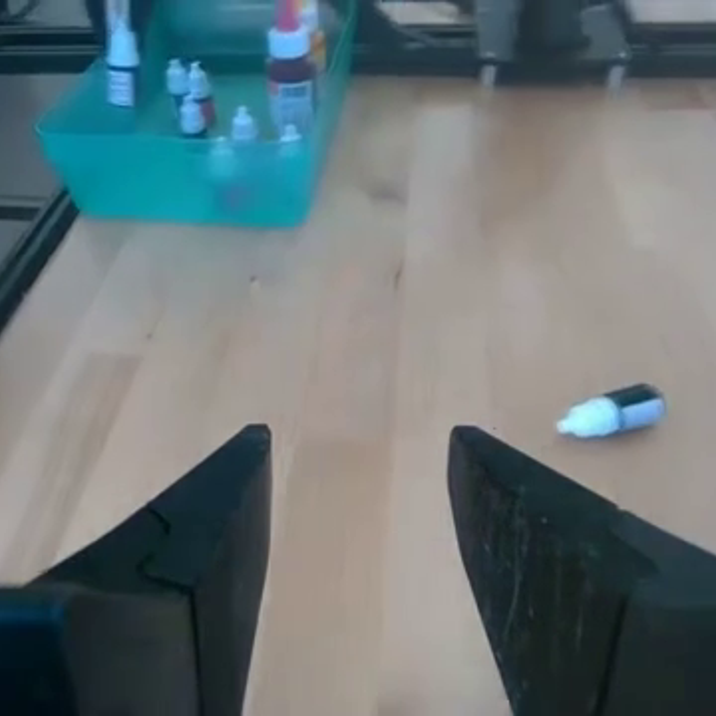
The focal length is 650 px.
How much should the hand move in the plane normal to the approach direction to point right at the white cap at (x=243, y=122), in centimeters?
To center the white cap at (x=243, y=122) on the tool axis, the gripper moves 5.1 centimeters to the left and 4.9 centimeters up.

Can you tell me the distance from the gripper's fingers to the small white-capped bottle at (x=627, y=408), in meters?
Roughly 0.236 meters.

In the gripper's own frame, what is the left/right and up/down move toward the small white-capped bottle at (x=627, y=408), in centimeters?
Shift 14.1 centimeters to the right and 7.3 centimeters down.

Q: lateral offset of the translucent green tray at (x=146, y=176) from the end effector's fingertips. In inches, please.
4.4 inches to the left, approximately.

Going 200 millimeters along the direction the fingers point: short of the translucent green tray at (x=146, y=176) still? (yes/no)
yes

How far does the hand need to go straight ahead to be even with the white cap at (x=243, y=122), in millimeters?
Something like 392 millimeters.

